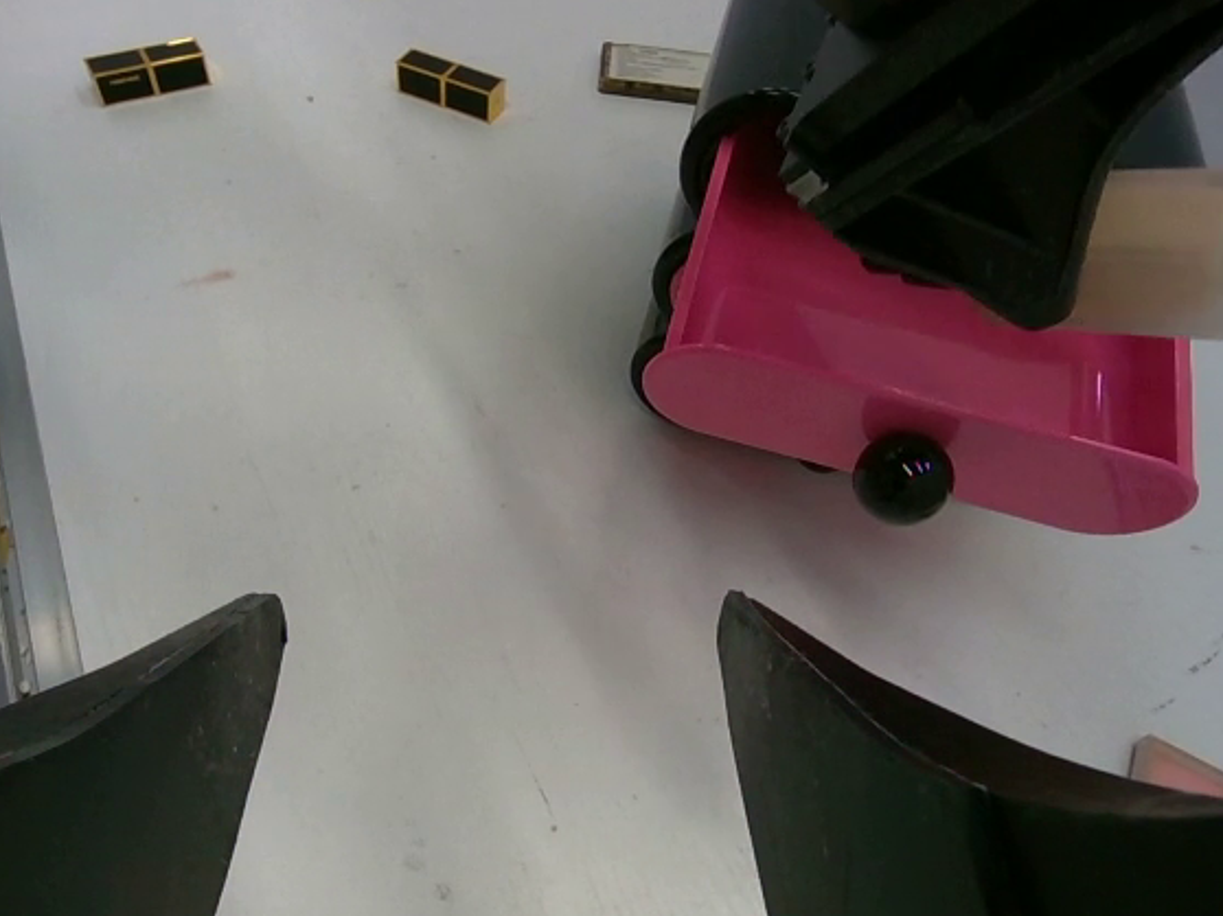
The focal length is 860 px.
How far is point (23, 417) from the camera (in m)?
0.426
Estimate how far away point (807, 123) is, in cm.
19.4
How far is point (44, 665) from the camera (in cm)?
35.6
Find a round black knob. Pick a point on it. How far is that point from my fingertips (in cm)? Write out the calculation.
Where the fingertips would meet: at (498, 619), depth ≈ 14.9 cm
Round black knob: at (901, 478), depth ≈ 26.6 cm
Ahead = object depth − fingertip depth = 26.6 − 14.9 = 11.7 cm
Right of the fingertips ≈ 12.0 cm
Down from the fingertips ≈ -3.0 cm
Straight-line distance = √(ahead² + right² + down²) = √(11.7² + 12.0² + (-3.0)²) = 17.0 cm
